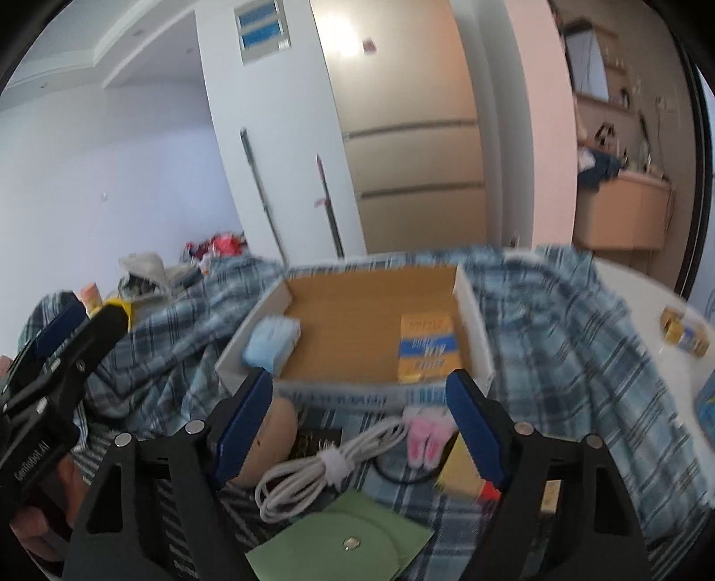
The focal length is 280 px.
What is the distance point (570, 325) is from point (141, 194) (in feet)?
10.159

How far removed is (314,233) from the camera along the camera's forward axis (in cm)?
171.2

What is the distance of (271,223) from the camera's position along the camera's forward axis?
5.620ft

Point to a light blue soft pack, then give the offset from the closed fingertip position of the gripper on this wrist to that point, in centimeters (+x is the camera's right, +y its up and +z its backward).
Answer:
(273, 342), offset (-8.5, -0.8, -13.8)

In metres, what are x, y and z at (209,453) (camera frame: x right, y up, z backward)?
(-0.042, -0.045, -0.062)

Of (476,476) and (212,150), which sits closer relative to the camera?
(476,476)

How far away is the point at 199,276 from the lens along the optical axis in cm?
55.7

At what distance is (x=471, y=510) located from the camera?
0.423ft

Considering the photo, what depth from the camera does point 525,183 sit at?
3.318 ft

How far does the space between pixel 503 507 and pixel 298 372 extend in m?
0.247

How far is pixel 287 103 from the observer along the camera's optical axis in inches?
49.53

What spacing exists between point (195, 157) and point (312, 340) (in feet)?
11.041

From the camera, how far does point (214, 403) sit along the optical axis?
240 millimetres

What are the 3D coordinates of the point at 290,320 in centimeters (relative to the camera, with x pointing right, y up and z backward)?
(-7.4, -2.5, -30.2)

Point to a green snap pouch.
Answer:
(353, 541)

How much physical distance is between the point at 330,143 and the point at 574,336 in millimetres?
1523

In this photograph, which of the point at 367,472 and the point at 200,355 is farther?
the point at 200,355

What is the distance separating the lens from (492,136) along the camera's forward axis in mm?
1199

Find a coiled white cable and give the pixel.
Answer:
(322, 465)

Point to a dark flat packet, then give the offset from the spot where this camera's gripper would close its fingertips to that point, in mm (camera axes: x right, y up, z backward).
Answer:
(315, 443), offset (-31, -68, -48)

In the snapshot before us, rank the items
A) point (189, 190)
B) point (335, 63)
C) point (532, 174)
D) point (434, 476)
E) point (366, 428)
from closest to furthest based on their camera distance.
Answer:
point (434, 476), point (366, 428), point (335, 63), point (532, 174), point (189, 190)
